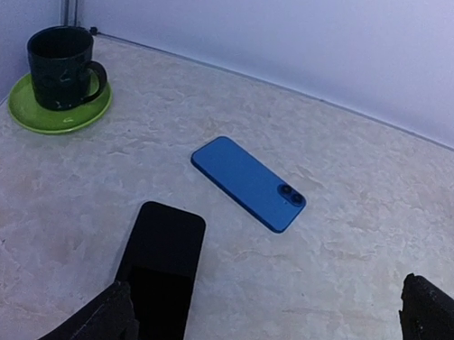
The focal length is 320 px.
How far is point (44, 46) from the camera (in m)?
0.341
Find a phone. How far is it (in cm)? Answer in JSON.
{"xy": [264, 194], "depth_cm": 38.4}
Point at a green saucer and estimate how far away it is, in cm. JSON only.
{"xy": [41, 120], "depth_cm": 33.7}
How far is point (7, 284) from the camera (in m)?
0.201
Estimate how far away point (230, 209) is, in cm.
36.0
